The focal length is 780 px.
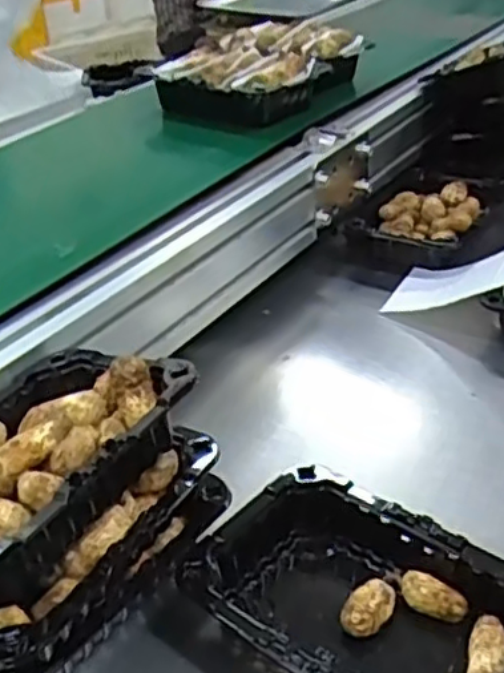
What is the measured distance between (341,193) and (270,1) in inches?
37.68

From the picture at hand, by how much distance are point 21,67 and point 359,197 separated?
2.641ft

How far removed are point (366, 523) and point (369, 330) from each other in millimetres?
273

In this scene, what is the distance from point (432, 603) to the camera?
43.8cm

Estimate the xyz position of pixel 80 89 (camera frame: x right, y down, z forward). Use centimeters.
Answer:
(-29.3, -42.1, 134.1)

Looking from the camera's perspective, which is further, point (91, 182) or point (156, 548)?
point (91, 182)

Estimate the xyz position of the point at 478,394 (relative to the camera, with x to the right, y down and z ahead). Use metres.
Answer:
(0.181, 0.046, 0.626)

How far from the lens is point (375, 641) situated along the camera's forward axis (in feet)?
1.419

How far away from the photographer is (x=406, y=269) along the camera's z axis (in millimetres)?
800

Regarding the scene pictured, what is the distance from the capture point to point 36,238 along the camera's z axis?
0.838m

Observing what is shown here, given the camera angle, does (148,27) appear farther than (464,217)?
Yes

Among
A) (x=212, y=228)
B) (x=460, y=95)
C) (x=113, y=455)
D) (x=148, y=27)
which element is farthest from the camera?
(x=148, y=27)

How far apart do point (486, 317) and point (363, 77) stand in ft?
2.557

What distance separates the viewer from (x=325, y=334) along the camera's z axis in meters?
0.727

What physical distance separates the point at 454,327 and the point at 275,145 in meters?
0.248

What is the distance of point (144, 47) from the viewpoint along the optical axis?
220.3 centimetres

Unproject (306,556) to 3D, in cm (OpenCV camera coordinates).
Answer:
(3.4, 13.9, 49.3)

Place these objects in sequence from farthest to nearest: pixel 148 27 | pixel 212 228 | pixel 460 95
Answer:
pixel 148 27 > pixel 460 95 > pixel 212 228

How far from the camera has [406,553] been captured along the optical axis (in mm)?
465

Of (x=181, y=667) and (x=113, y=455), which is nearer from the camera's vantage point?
(x=113, y=455)

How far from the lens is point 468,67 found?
3.017 ft

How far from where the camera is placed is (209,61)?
826mm

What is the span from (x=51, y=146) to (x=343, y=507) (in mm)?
506
